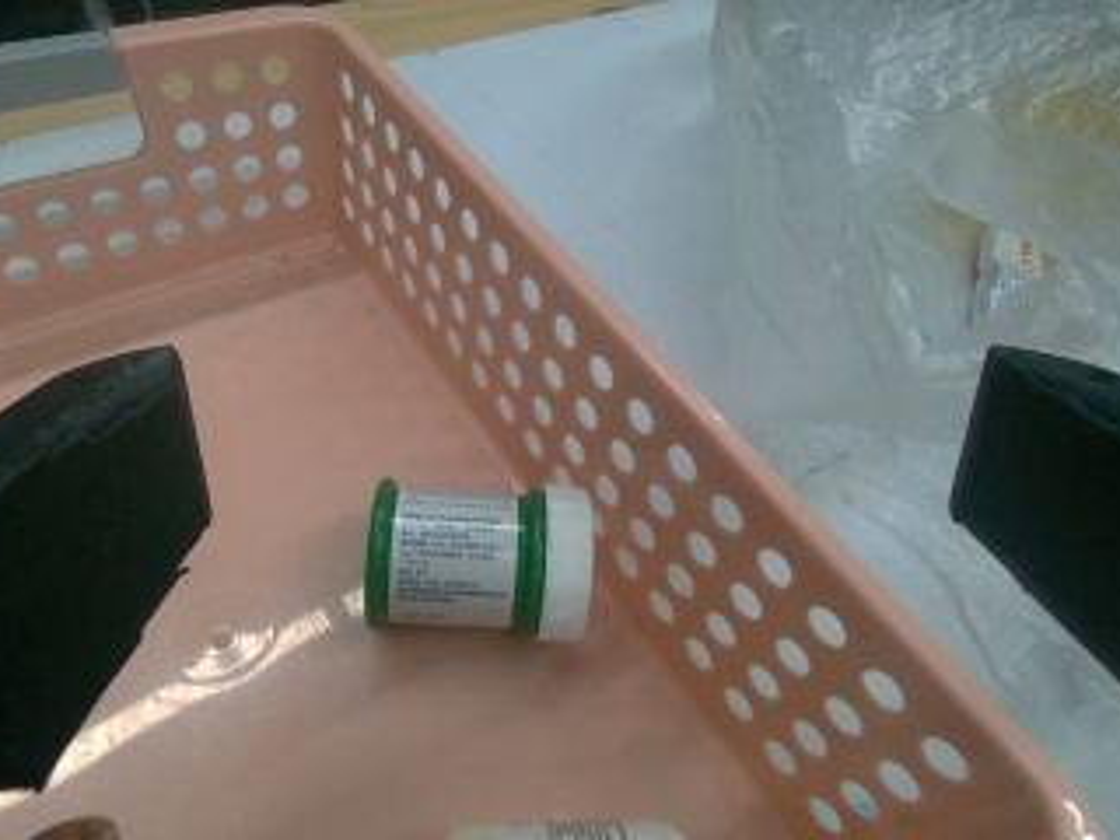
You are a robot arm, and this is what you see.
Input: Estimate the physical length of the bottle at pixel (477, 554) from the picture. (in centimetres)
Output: 5.2 centimeters.
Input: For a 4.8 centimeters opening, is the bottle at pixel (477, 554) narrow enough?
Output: Yes.
